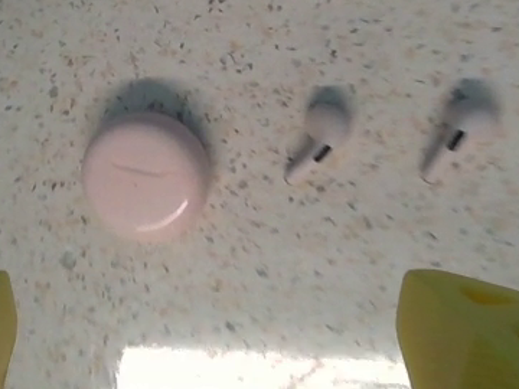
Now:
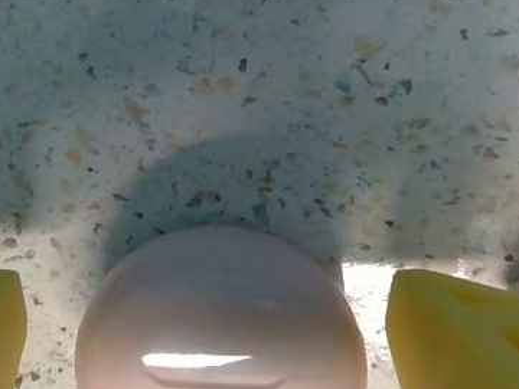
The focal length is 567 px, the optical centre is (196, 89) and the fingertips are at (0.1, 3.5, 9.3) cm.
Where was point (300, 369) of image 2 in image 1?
[173, 169]
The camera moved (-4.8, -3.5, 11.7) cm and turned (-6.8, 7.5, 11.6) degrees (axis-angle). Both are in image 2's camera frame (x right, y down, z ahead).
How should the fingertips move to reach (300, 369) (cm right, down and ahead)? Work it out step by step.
In image 1: (173, 169)
Lens distortion: small
Corrected for the turn = (173, 169) rotated by (6.8, -7.5, -11.6) degrees = (109, 113)
Shift in y = 113 − 369 = -256 px
Pixels from centre = 113 − 89 = 24 px
Depth = (focal length × move down − pixels from centre × move ahead) / shift = (567 × (-3.5) − 24 × 11.7) / (-256) = (-1984.5 − 280.8) / (-256) = -2265.3 / (-256) = 8.8 cm
Right of the camera = (x − centre x) × depth / focal length = (300 − 196) × 8.8 / 567 = 1.6 cm
Down from the camera = (y − centre y) × depth / focal length = (369 − 89) × 8.8 / 567 = 4.3 cm
From the fingertips = (right, down, depth) − fingertips = (1.6, 4.3, 8.8) − (0.1, 3.5, 9.3) = (1.5, 0.8, -0.5) cm
If I closed now, would that point be between the fingertips? yes
